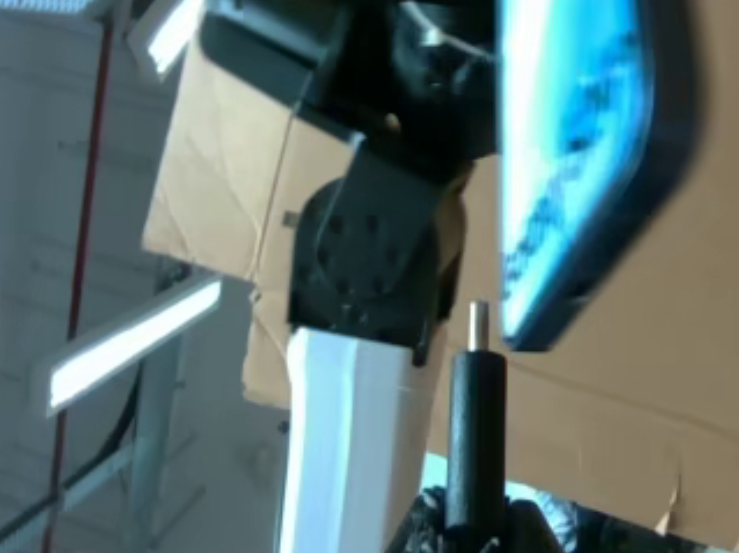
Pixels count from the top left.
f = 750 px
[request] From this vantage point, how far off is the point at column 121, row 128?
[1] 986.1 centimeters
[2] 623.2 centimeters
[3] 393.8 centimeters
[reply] [3]
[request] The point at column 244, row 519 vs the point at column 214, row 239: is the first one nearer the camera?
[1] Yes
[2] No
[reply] [2]
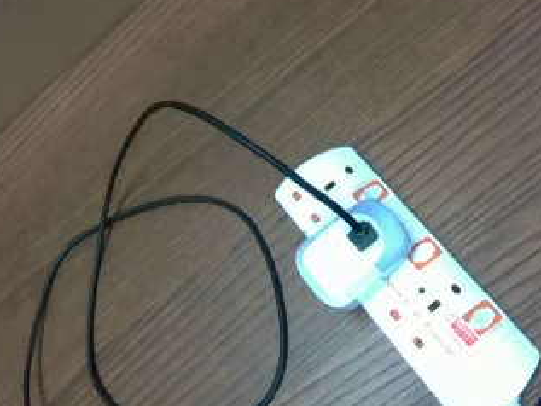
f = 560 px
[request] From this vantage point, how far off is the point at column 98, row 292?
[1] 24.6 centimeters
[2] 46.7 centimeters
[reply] [2]
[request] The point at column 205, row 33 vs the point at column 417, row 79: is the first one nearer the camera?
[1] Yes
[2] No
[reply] [2]
